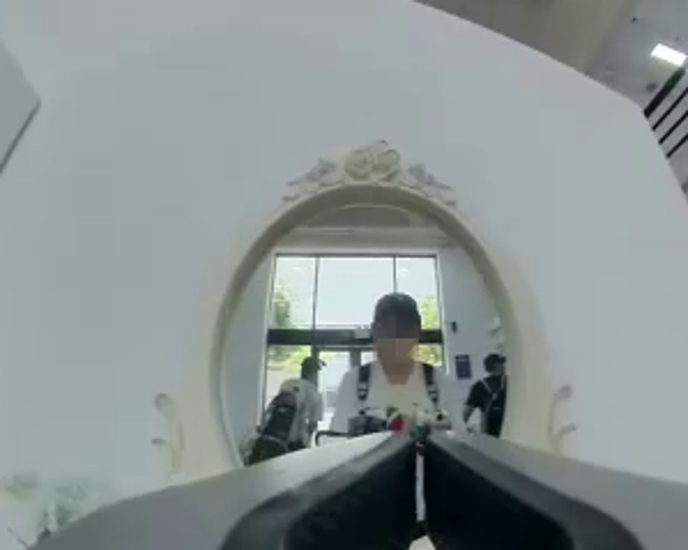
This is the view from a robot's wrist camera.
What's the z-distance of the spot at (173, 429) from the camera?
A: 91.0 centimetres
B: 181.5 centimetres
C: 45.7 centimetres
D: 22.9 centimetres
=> C
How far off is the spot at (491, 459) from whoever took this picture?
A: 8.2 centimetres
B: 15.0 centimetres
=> A
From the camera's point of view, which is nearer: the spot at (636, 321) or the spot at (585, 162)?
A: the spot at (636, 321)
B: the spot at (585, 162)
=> A
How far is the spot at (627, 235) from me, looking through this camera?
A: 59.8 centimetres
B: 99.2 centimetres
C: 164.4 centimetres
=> A
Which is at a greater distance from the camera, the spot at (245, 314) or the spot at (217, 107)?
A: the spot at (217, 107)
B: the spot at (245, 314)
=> A
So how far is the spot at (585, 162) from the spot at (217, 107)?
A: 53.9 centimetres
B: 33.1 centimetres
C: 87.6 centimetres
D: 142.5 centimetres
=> C
